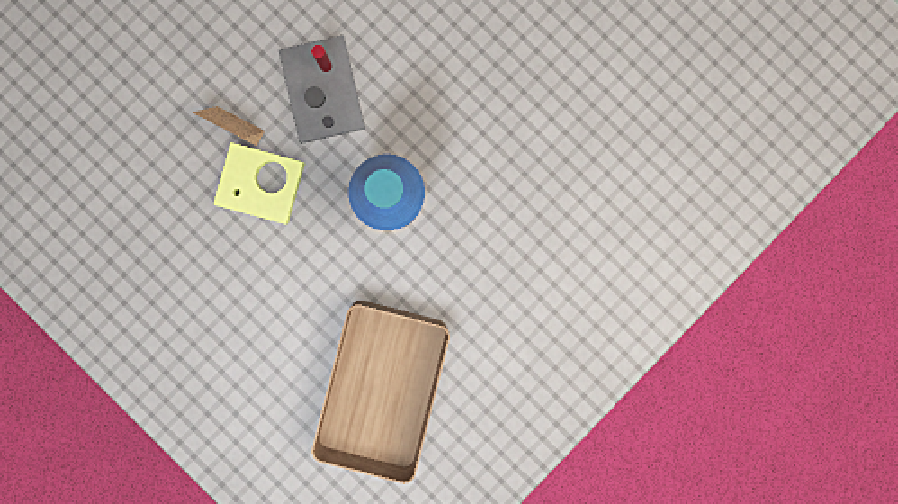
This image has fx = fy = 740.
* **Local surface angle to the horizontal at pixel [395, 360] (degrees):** 0
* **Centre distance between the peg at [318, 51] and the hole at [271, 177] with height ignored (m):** 0.13
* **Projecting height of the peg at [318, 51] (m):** 0.07
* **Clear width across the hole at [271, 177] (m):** 0.03
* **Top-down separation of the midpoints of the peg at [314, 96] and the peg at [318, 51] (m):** 0.04
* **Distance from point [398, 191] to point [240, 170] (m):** 0.26
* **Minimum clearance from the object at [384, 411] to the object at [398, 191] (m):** 0.08
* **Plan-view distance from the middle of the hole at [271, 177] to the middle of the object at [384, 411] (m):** 0.25
